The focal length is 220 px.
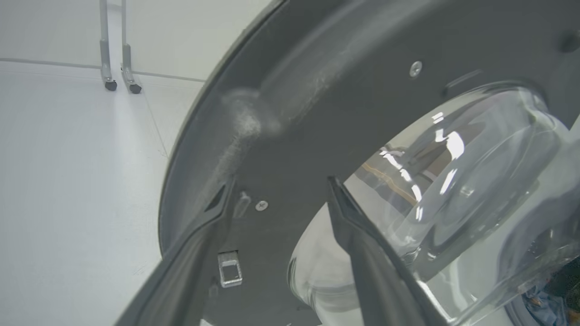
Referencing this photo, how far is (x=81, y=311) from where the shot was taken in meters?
0.429
